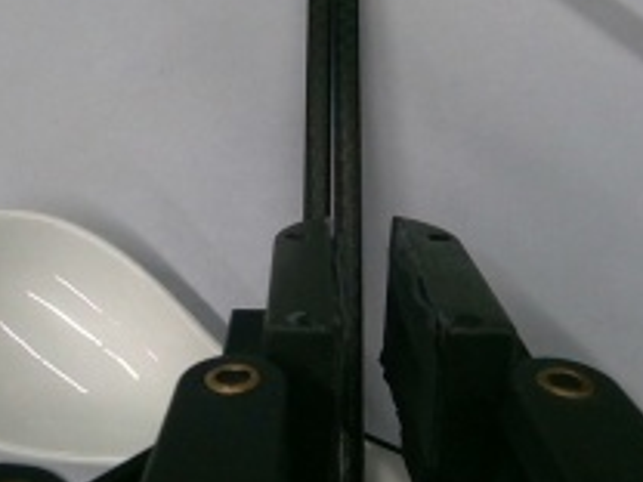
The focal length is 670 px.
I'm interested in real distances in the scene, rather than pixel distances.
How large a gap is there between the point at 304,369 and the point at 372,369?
0.042m

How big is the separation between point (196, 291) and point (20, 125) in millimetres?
61

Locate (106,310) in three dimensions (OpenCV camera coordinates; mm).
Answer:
(-41, 13, 127)

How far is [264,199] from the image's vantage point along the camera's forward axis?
0.469 feet

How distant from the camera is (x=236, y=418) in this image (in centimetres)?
6.4

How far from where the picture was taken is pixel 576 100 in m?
0.147

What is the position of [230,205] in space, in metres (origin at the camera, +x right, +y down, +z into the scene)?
(-0.020, -0.008, 0.143)

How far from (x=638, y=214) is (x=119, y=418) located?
10.9cm

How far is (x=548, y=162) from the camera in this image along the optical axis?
0.142m

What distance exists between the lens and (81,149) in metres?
0.150

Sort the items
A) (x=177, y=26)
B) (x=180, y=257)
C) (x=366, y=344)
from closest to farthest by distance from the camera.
(x=366, y=344)
(x=180, y=257)
(x=177, y=26)

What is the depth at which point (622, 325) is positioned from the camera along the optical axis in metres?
0.129

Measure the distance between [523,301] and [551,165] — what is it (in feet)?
0.100

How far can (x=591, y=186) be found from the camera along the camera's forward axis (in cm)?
14.0

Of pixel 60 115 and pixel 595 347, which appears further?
pixel 60 115

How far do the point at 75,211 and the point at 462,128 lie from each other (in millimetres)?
86

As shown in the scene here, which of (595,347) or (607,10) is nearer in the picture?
(595,347)

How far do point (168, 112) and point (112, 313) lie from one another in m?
0.050

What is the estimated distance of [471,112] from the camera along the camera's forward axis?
147mm

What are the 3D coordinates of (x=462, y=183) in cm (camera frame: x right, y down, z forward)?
(2.9, -1.2, 14.2)

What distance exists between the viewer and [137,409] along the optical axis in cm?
12.5

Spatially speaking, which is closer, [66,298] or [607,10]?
[66,298]

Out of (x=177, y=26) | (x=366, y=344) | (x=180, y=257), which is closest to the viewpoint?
(x=366, y=344)
